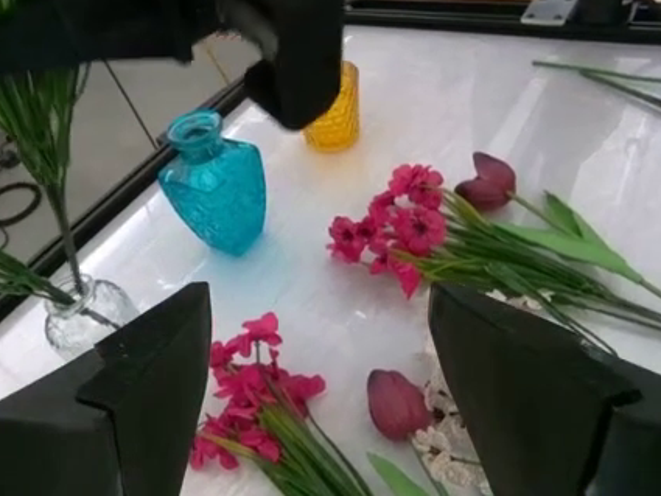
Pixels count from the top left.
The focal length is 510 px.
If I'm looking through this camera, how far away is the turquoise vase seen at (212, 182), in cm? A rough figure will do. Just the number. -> 41
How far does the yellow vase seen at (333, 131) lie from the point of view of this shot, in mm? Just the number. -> 547
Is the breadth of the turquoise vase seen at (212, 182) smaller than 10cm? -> Yes.
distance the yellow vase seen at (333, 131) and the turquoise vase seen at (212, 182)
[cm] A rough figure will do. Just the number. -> 19
